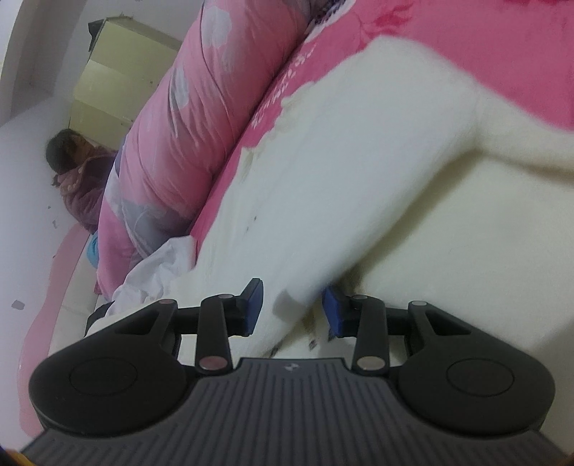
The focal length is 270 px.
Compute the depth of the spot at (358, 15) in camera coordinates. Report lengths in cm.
That's 33.4 centimeters.
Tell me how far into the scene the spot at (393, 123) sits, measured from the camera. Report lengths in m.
0.157 meters, roughly.
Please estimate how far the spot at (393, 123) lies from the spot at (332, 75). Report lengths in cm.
About 16.9 centimeters.
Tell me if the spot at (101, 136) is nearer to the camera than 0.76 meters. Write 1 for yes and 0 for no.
0
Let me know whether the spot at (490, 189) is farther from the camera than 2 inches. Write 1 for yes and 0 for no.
1
